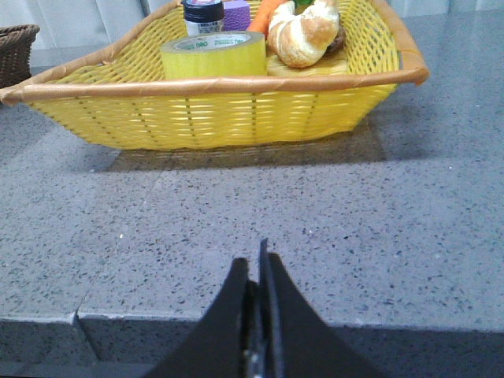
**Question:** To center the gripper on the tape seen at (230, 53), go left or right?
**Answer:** Left.

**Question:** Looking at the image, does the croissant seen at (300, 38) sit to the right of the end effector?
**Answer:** Yes.

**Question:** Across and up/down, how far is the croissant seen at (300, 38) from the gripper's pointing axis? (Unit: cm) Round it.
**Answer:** Right: 5 cm and up: 7 cm.

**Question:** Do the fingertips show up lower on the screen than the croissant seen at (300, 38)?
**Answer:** Yes.

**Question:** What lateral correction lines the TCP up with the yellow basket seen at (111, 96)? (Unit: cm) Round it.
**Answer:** Left: 10 cm.

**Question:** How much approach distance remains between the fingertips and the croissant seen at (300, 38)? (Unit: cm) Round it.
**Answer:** 37 cm.

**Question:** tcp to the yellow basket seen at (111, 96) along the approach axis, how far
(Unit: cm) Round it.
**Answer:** 17 cm.

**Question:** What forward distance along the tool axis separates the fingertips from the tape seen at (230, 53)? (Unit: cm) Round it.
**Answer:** 29 cm.

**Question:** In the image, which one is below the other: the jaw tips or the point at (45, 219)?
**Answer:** The jaw tips.

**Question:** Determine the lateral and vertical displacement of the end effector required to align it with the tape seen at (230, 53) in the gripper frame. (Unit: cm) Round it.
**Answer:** Left: 2 cm and up: 5 cm.

